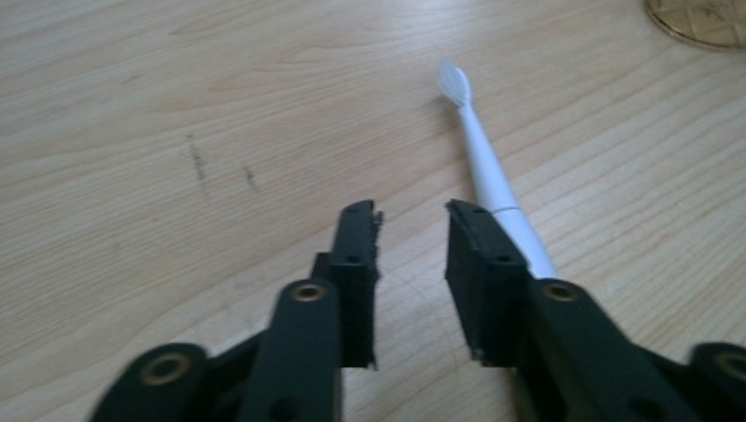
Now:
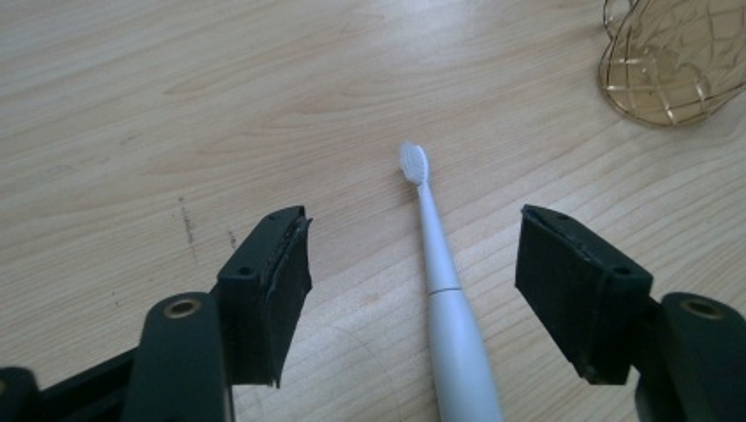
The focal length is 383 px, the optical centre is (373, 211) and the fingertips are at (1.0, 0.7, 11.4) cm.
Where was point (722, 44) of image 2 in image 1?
out of view
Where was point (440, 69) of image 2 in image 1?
[471, 3]
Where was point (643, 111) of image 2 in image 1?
[702, 31]
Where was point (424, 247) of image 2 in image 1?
[472, 171]
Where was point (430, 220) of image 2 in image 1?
[477, 140]
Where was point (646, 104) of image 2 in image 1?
[705, 23]
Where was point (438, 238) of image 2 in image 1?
[490, 158]
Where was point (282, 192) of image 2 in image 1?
[304, 125]
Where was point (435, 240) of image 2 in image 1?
[485, 160]
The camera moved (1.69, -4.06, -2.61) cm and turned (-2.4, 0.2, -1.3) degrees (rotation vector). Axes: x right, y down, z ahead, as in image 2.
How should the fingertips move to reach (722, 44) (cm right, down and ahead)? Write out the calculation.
Match in image 1: out of view, so can't triangulate
Estimated depth ~ 17.8 cm
Right of the camera = (x - centre x) * depth / focal length = (722 - 373) * 17.8 / 383 = 16.2 cm
Down from the camera = (y - centre y) * depth / focal length = (44 - 211) * 17.8 / 383 = -7.8 cm
Offset = (right, down, depth) - fingertips = (16.2, -7.8, 17.8) - (1.0, 0.7, 11.4) = (15.2, -8.5, 6.4) cm
Would closing now pinch that exact spot? no
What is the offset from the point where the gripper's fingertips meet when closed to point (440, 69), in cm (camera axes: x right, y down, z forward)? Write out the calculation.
Match in image 1: (471, 3)
Lens distortion: small
Without the rotation = (471, 3) rotated by (2.4, -0.2, 1.3) degrees = (477, -16)
Shift in y = -16 - 69 = -85 px
Pixels from centre = -16 - 211 = -227 px
Depth = (focal length * move down - pixels from centre * move ahead) / shift = (383 * (-4.06) - (-227) * (-2.61)) / (-85) = (-1554.98 - 592.47) / (-85) = -2147.45 / (-85) = 25.3 cm
Right of the camera = (x - centre x) * depth / focal length = (440 - 373) * 25.3 / 383 = 4.4 cm
Down from the camera = (y - centre y) * depth / focal length = (69 - 211) * 25.3 / 383 = -9.4 cm
Offset = (right, down, depth) - fingertips = (4.4, -9.4, 25.3) - (1.0, 0.7, 11.4) = (3.4, -10.1, 13.9) cm
Would closing now pinch that exact spot? no
